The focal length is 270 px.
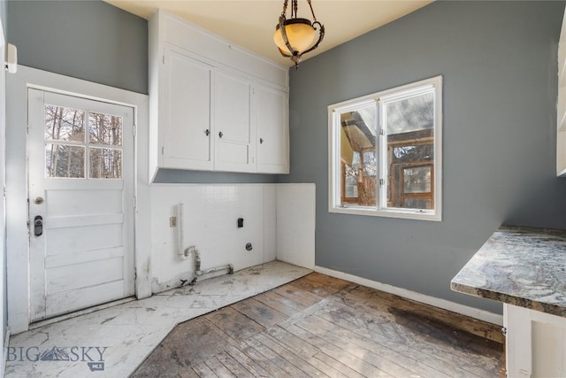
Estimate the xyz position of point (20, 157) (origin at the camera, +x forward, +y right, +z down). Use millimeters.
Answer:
(2031, -1985, -241)

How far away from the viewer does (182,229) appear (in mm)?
2967

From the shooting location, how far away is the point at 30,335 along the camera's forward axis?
2.00 meters

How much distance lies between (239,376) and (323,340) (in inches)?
26.4

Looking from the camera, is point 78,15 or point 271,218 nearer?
point 78,15

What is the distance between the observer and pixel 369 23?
9.11 feet

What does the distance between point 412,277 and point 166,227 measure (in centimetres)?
257

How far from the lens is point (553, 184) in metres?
1.93

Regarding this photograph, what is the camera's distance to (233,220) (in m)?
3.48

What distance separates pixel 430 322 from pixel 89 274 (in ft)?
9.77

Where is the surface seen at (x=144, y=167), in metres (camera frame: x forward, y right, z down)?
(2.67, -1.38, -0.21)

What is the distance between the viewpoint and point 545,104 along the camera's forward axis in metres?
1.95

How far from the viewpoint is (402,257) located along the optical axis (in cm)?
270

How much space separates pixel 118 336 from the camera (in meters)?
2.02

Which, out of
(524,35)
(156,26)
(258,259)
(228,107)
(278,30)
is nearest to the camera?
(278,30)

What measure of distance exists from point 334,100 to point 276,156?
1.03 m

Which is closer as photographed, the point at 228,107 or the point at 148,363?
the point at 148,363

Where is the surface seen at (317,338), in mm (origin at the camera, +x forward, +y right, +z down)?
(2012, 262, 1120)

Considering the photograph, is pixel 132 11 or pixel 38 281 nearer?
pixel 38 281

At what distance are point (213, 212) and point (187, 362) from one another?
176 cm

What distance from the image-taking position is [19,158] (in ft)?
6.63

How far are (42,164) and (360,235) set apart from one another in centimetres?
306

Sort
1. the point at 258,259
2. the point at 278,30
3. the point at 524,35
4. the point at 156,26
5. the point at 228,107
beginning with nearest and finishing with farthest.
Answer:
the point at 278,30, the point at 524,35, the point at 156,26, the point at 228,107, the point at 258,259
